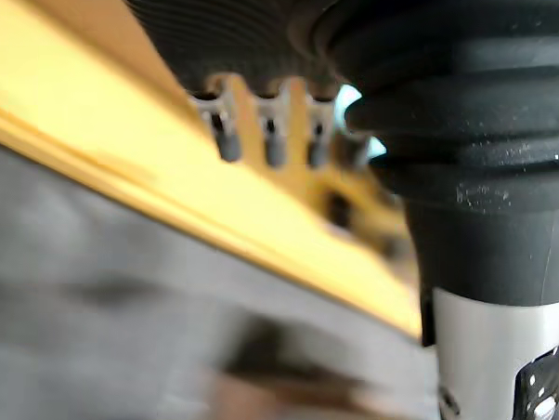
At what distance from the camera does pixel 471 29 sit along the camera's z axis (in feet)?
0.153

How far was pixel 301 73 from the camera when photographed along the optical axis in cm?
10.4

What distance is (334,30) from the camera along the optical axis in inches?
2.52

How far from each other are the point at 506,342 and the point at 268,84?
108 millimetres

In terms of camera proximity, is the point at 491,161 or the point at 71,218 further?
the point at 71,218

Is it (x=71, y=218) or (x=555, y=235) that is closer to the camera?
(x=555, y=235)

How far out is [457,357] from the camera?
7.0 centimetres

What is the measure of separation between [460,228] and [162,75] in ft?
1.446

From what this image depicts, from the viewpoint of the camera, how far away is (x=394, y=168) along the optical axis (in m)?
0.067

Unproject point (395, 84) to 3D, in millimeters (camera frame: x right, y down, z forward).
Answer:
(24, -26, 60)

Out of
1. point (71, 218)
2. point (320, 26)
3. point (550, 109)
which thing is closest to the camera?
point (550, 109)

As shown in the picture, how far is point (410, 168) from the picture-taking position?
0.063m

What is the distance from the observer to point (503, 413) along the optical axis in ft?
0.216

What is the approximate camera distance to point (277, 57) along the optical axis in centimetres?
9.3

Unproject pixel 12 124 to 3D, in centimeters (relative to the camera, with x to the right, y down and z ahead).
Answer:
(-30.4, -9.6, 32.7)

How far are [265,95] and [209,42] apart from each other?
36mm

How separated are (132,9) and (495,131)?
0.095 metres

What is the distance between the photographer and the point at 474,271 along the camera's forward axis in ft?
0.200

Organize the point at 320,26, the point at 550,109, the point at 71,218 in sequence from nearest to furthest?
the point at 550,109 → the point at 320,26 → the point at 71,218

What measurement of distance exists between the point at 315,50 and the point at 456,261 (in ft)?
0.208

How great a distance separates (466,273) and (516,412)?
1.48 inches

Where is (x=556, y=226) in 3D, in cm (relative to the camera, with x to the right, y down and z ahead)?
(5.2, 0.3, 5.1)

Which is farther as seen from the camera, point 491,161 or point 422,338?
point 422,338
